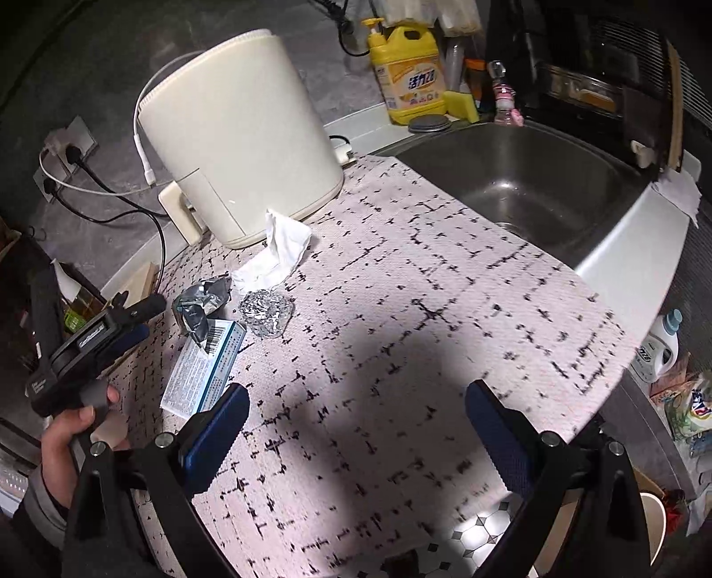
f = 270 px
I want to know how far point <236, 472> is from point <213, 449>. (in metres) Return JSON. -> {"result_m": 0.137}
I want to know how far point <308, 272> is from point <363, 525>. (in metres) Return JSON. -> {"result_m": 0.233}
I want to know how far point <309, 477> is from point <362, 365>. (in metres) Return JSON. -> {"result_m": 0.092}
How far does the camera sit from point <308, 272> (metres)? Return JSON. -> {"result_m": 0.279}
